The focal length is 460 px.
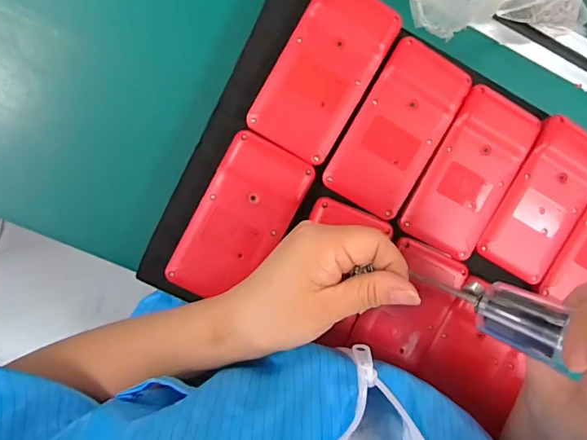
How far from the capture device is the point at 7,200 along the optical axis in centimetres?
36.4

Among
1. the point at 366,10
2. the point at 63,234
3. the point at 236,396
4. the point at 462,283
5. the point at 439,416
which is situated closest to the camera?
the point at 236,396

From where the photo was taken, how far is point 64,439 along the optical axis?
0.736ft

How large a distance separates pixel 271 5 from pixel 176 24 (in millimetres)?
93

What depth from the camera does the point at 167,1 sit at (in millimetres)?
371

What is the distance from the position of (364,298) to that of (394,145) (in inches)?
4.91

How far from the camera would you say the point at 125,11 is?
0.368 m

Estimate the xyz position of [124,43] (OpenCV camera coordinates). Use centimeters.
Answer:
(-13.2, -13.9, 37.1)

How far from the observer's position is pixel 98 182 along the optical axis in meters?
0.375

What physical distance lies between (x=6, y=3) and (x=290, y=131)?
0.773 ft

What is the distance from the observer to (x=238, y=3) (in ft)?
1.225

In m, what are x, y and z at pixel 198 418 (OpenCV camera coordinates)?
(-0.045, 0.095, 0.222)

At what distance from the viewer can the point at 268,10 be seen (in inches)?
12.77

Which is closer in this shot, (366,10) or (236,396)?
(236,396)

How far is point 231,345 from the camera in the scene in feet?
0.865

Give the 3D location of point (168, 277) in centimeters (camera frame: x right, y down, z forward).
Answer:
(-8.8, 4.1, 33.2)

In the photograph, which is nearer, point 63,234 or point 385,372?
point 385,372

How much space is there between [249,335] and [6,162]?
243 mm

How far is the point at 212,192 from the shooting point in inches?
12.71

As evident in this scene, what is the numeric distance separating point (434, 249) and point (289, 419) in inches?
6.66

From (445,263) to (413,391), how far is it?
103 millimetres

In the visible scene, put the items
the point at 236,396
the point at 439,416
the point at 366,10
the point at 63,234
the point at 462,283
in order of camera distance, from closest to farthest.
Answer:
1. the point at 236,396
2. the point at 439,416
3. the point at 366,10
4. the point at 462,283
5. the point at 63,234
